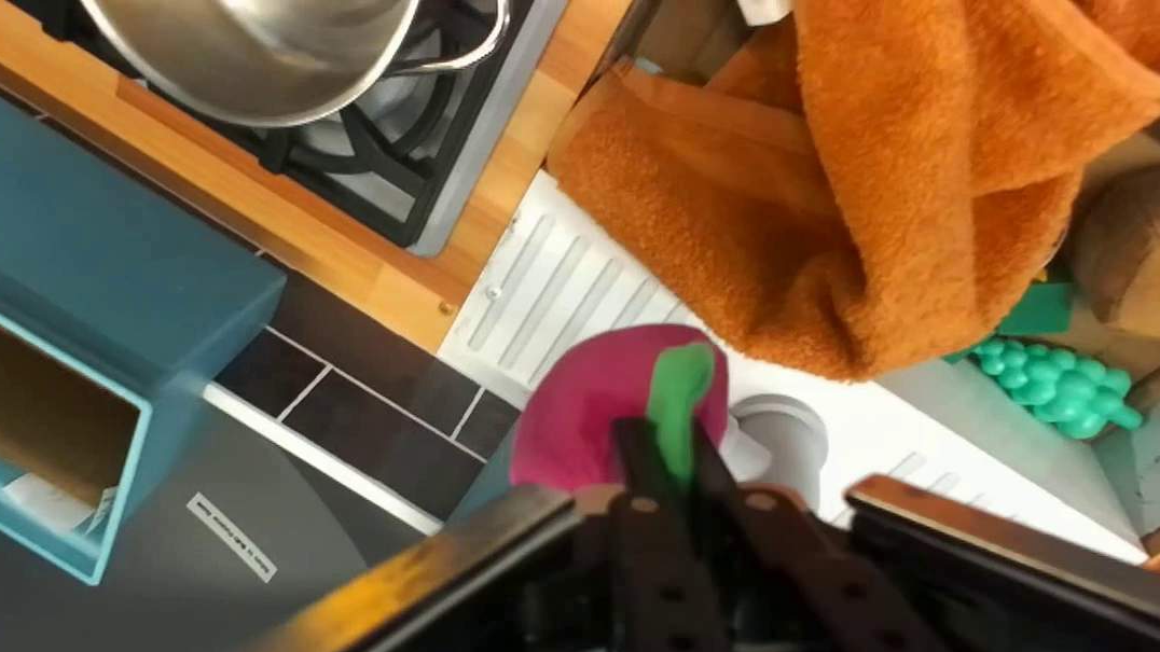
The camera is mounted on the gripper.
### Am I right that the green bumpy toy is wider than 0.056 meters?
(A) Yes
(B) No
B

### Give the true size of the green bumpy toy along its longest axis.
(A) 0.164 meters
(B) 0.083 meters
B

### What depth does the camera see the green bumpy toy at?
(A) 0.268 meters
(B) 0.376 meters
B

